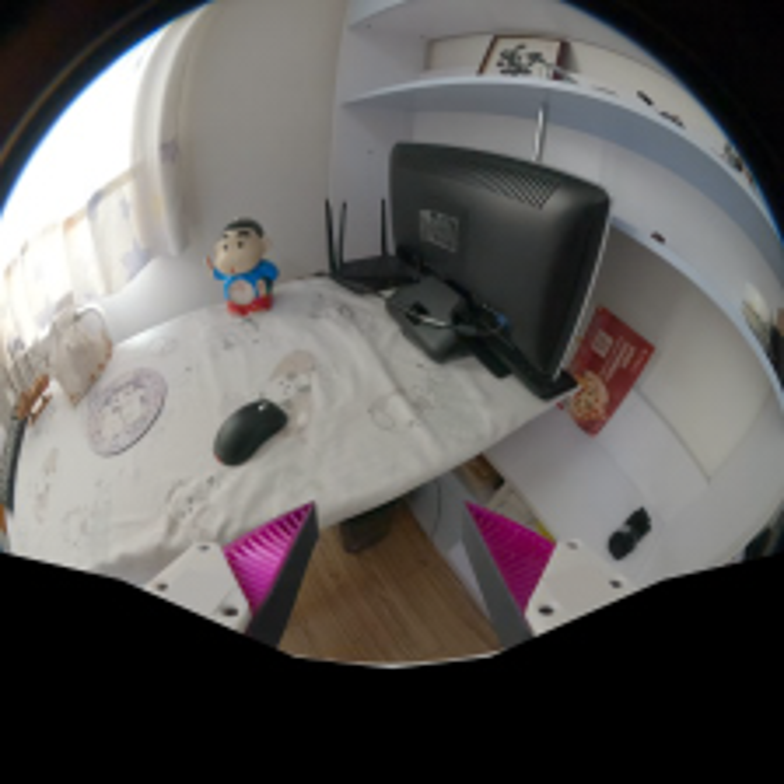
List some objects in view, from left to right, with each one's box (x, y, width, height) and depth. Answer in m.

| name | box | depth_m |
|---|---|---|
| cartoon boy figurine | [206, 217, 74, 98] | 0.543 |
| black computer mouse | [214, 399, 73, 67] | 0.413 |
| black computer monitor | [388, 144, 221, 234] | 0.350 |
| red paper box | [567, 308, 87, 126] | 0.563 |

